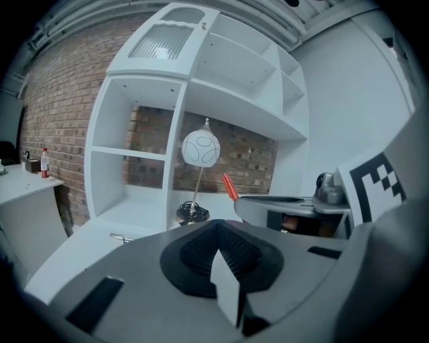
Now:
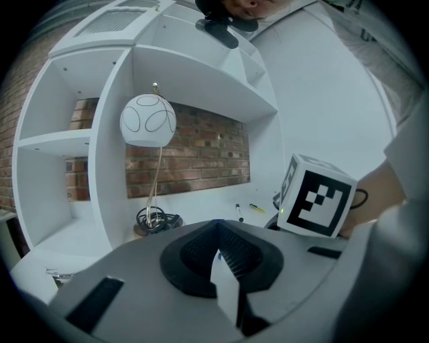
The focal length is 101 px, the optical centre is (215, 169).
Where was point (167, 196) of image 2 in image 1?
[200, 193]
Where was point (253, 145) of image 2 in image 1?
[278, 162]
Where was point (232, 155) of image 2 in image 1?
[258, 168]
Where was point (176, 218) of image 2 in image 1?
[206, 212]
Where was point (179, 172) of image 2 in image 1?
[211, 176]
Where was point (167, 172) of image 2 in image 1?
[203, 174]
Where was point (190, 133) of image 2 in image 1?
[226, 145]
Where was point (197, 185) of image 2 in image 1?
[223, 188]
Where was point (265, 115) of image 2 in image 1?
[295, 139]
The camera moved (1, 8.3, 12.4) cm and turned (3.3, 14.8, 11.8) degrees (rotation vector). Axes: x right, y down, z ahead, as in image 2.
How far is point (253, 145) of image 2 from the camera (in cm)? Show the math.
Same point in image 1: (278, 162)
Lens distortion: too large to triangulate
Depth ~ 66.2 cm
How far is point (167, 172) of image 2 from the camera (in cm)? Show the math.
Same point in image 1: (203, 174)
Lens distortion: small
With the camera's turn undone = (203, 174) rotated by (-3.3, -14.8, -11.8) degrees = (177, 186)
Parallax in y = 186 - 172 = 14 px
Pixels from centre = 186 - 169 = 17 px
Depth = (focal length * move down - pixels from centre * move ahead) / parallax = (101 * 8.3 - 17 * 12.4) / 14 = (838.3 - 210.8) / 14 = 627.5 / 14 = 44.8 cm
